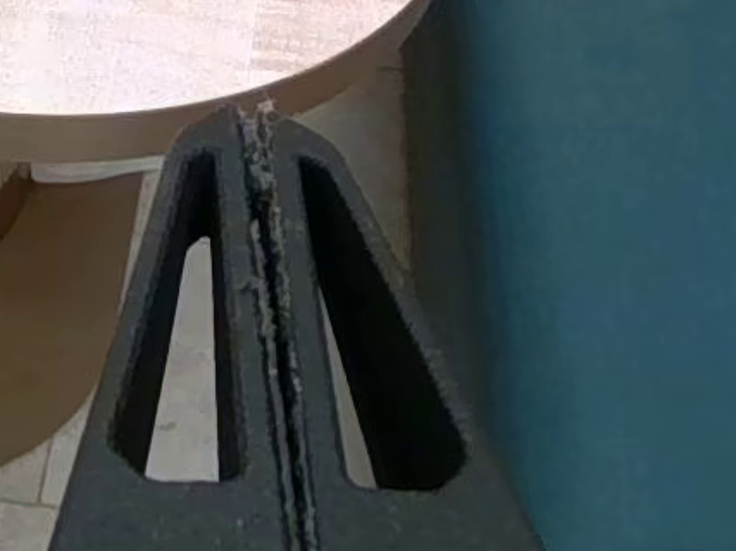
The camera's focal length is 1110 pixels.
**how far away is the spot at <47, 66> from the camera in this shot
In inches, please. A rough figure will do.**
about 12 in

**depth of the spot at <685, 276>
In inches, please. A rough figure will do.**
about 29 in

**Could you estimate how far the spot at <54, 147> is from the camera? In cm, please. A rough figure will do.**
about 31 cm

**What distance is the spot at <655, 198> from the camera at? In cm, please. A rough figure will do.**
about 78 cm

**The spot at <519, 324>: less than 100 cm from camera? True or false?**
true

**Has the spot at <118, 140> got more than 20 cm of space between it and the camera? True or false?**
true

